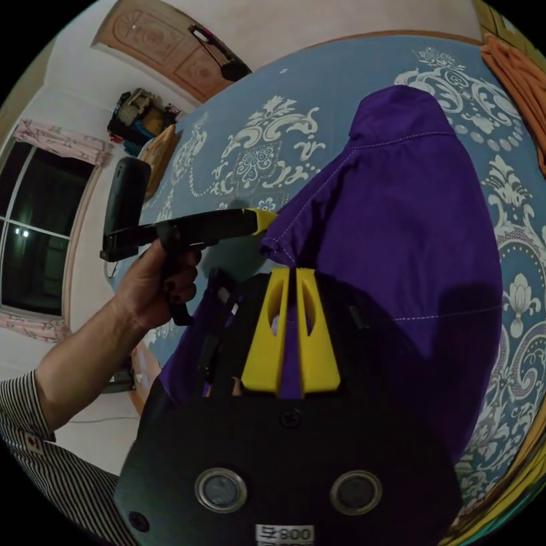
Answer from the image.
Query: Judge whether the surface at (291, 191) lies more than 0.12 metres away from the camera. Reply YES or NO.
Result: YES
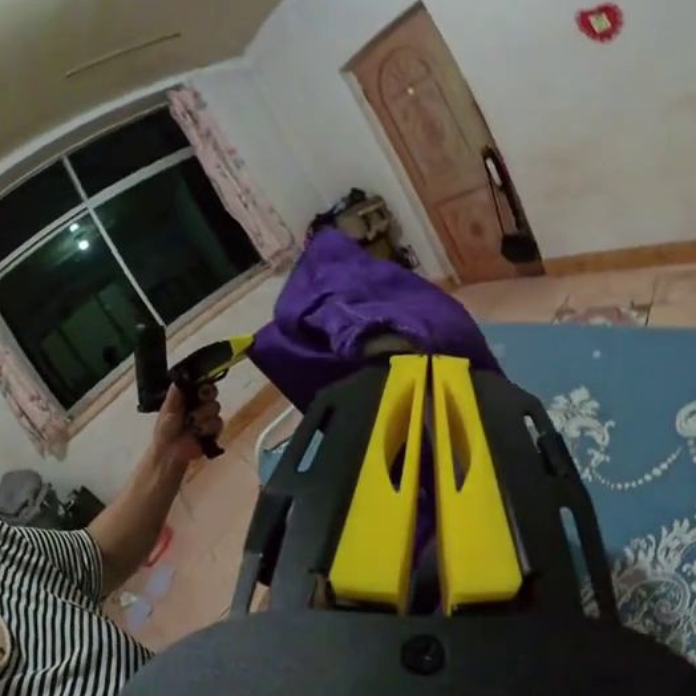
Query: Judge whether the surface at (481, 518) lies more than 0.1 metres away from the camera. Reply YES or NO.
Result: NO
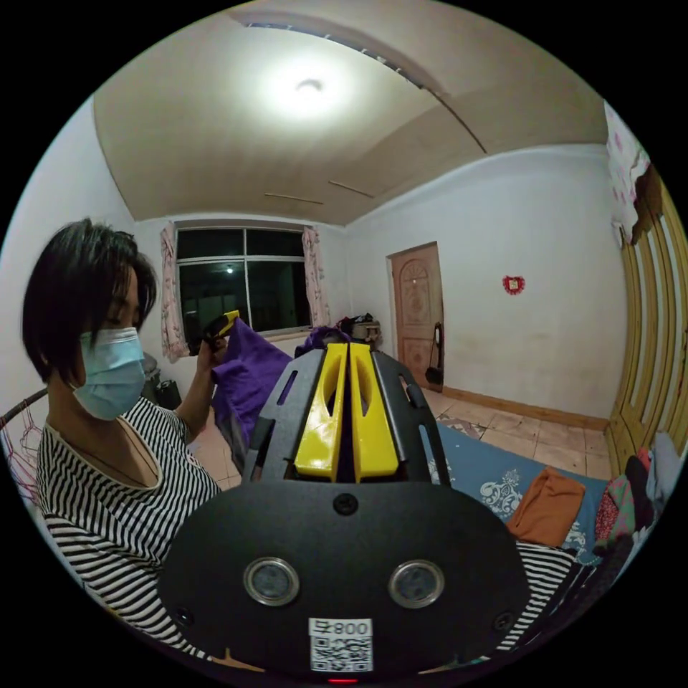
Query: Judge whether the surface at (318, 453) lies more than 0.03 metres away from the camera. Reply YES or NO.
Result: YES
